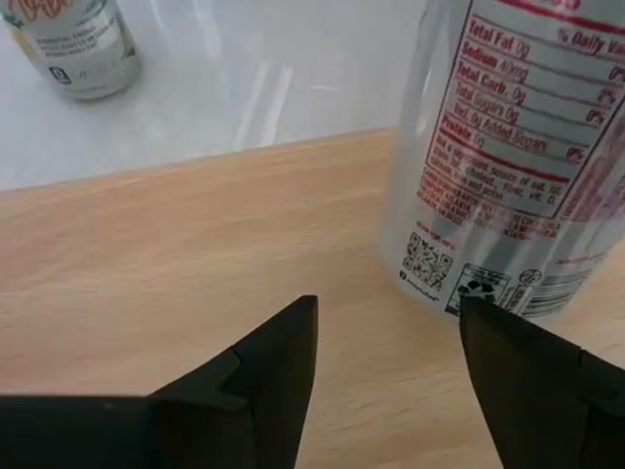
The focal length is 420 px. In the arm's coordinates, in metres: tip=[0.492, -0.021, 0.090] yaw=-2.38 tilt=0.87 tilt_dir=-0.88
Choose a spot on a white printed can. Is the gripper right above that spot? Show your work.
White printed can: pixel (74, 39)
Going straight down, the gripper lands at: (371, 353)
Offset right in the image ≈ -0.149 m
Offset up in the image ≈ 0.157 m
Image right, in the arm's axes = (cos(yaw), sin(yaw)) = (cos(-2.38), sin(-2.38)) = (-0.724, -0.690)
Image up, in the arm's axes = (-sin(yaw), cos(yaw)) = (0.690, -0.724)
Move = offset right × image right + offset up × image up = -0.149 × (-0.724, -0.690) + 0.157 × (0.690, -0.724) = (0.216, -0.011) m
New position = tip + move = (0.492, -0.021) + (0.216, -0.011) = (0.708, -0.032) m
Distance to move = √(0.216² + (-0.011)²) = 0.216 m
Lined up (within 0.02 m)? 0.216 ≥ 0.02, so no
